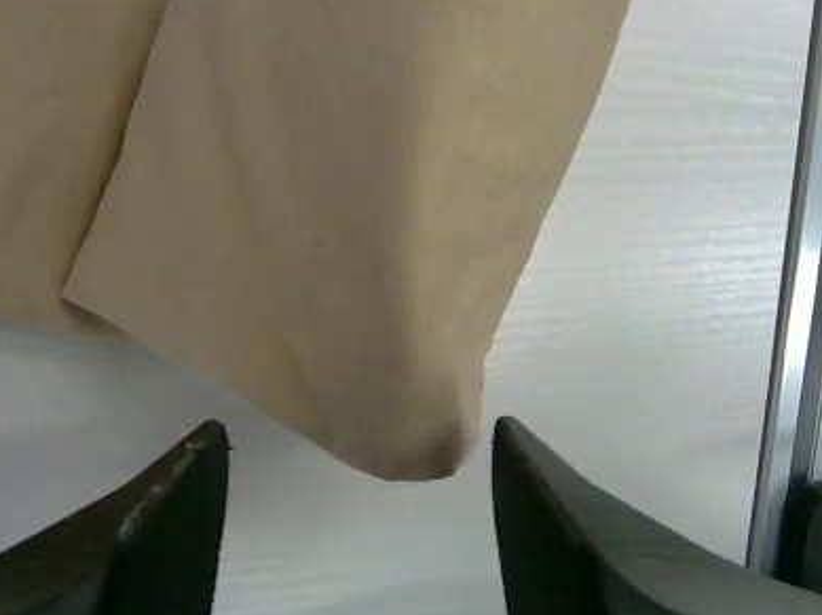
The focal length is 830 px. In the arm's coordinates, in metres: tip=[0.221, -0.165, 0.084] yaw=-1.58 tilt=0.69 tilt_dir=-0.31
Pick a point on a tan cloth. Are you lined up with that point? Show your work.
Tan cloth: at (311, 142)
Going straight down, the gripper lands at: (353, 438)
Offset right in the picture ≈ -0.005 m
Offset up in the picture ≈ 0.052 m
Picture right, in the arm's axes = (cos(yaw), sin(yaw)) = (cos(-1.58), sin(-1.58)) = (-0.009, -1.000)
Picture up, in the arm's axes = (-sin(yaw), cos(yaw)) = (1.000, -0.009)
Move = offset right · picture right + offset up · picture up = -0.005 · (-0.009, -1.000) + 0.052 · (1.000, -0.009) = (0.052, 0.005) m
Goal = tip + move = (0.221, -0.165) + (0.052, 0.005) = (0.273, -0.160) m
Length of the move = √(0.052² + 0.005²) = 0.052 m
Lined up (within 0.02 m)? 0.052 ≥ 0.02, so no
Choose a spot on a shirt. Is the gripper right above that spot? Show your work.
Shirt: at (383, 142)
Going straight down, the gripper lands at: (353, 438)
Offset right in the picture ≈ 0.005 m
Offset up in the picture ≈ 0.052 m
Picture right, in the arm's axes = (cos(yaw), sin(yaw)) = (cos(-1.58), sin(-1.58)) = (-0.009, -1.000)
Picture up, in the arm's axes = (-sin(yaw), cos(yaw)) = (1.000, -0.009)
Move = offset right · picture right + offset up · picture up = 0.005 · (-0.009, -1.000) + 0.052 · (1.000, -0.009) = (0.052, -0.005) m
Goal = tip + move = (0.221, -0.165) + (0.052, -0.005) = (0.273, -0.170) m
Length of the move = √(0.052² + (-0.005)²) = 0.052 m
Lined up (within 0.02 m)? 0.052 ≥ 0.02, so no
